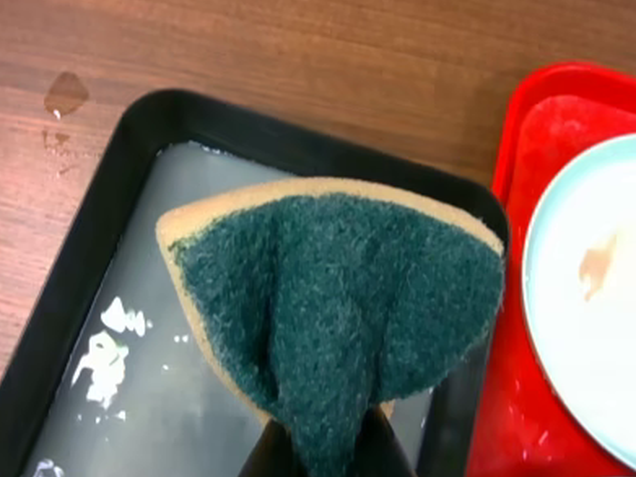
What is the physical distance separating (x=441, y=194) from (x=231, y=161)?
11.1 centimetres

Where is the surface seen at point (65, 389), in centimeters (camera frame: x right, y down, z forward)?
(-11.6, 7.0, 24.4)

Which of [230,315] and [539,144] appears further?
[539,144]

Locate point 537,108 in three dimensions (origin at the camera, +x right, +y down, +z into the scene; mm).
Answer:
(130, -77, 308)

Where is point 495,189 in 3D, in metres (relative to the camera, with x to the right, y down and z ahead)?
(0.094, -0.026, 0.277)

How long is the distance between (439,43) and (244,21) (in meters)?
0.118

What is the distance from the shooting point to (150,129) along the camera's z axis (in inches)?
10.31

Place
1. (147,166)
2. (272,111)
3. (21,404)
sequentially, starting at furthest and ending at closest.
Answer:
(272,111)
(147,166)
(21,404)

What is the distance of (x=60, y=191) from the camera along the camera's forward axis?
273 millimetres

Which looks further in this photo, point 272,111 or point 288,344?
point 272,111

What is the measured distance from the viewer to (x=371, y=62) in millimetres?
312

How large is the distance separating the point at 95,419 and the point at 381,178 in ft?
0.576

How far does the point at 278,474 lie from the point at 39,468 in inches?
8.49

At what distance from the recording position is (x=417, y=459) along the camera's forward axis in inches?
9.73

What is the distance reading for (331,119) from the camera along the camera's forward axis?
0.978 ft

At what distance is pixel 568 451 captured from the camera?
0.255 m

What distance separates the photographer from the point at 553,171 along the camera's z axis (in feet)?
0.976

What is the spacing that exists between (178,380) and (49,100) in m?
0.167

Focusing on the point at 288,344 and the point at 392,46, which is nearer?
the point at 288,344

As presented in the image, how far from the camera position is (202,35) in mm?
308

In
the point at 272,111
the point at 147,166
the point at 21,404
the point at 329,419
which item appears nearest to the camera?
the point at 329,419

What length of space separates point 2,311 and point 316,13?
236mm

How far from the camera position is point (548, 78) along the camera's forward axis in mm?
301
